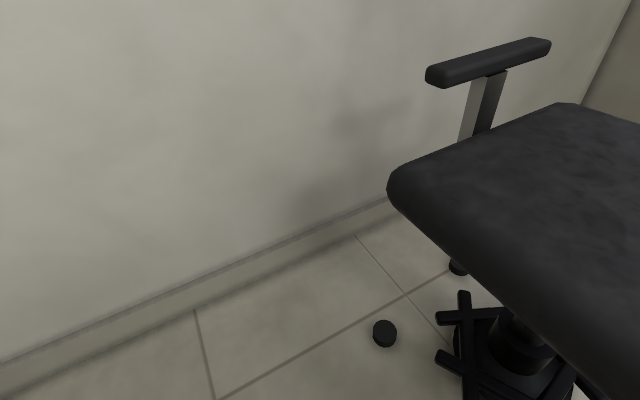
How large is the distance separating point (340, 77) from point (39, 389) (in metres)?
1.156

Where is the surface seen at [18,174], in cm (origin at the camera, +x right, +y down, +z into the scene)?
(-57.2, -4.8, 58.3)

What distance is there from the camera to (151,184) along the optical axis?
713 millimetres

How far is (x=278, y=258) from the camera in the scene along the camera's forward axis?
1030 mm

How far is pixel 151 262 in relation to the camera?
832 mm

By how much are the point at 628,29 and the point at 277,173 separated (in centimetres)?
154.1

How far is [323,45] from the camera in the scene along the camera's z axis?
722mm

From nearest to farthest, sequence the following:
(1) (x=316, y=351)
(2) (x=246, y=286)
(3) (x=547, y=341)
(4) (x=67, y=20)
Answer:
1. (3) (x=547, y=341)
2. (4) (x=67, y=20)
3. (1) (x=316, y=351)
4. (2) (x=246, y=286)

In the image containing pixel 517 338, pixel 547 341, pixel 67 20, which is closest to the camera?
pixel 547 341

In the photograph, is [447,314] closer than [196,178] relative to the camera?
No

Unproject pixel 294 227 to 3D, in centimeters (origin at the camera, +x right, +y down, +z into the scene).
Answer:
(-8.5, 9.1, 101.9)

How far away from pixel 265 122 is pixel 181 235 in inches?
14.97

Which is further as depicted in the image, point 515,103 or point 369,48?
point 515,103

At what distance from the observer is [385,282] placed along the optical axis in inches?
39.08

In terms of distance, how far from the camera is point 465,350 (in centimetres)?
74.1

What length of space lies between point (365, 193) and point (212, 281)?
583 mm

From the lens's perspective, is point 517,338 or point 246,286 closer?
point 517,338

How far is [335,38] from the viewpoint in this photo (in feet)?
2.383

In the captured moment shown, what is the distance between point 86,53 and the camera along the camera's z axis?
53.2 cm

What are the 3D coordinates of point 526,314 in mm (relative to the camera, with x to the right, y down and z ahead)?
(231, 128, 344)

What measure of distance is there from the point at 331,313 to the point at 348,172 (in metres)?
0.441

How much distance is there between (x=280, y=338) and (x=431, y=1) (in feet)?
3.272

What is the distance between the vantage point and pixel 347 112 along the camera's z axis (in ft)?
2.826
